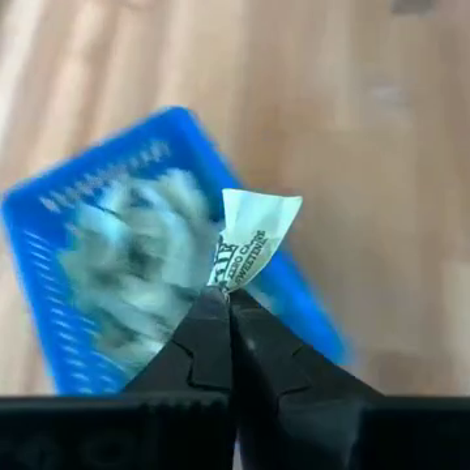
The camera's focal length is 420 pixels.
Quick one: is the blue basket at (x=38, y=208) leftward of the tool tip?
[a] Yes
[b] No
[a] Yes
